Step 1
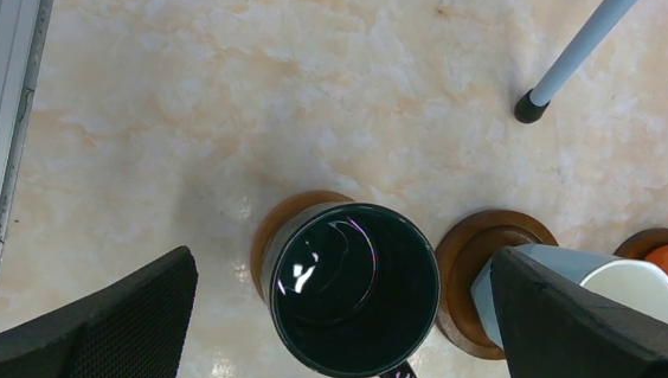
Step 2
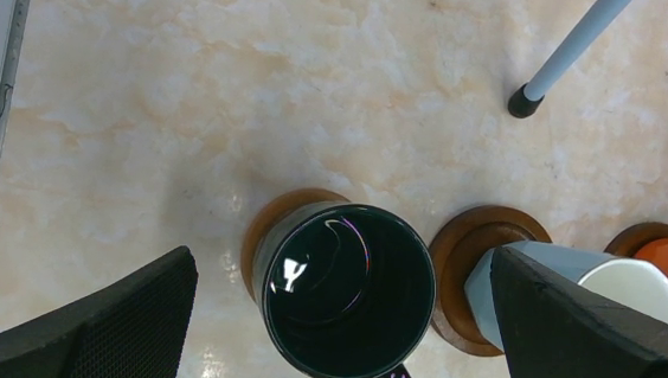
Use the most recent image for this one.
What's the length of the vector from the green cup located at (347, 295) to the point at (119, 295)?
Just about 9.3 inches.
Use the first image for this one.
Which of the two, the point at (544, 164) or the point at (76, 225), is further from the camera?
The point at (544, 164), I'd say.
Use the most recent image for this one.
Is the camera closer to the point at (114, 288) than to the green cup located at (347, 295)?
yep
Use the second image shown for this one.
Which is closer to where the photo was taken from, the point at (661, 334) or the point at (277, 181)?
The point at (661, 334).
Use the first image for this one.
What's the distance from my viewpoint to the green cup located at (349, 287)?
It's roughly 13.2 inches from the lens.
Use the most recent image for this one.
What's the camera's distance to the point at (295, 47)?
Looks like 12.9 inches.
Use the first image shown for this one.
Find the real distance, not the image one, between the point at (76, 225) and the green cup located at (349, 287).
roughly 6.8 inches
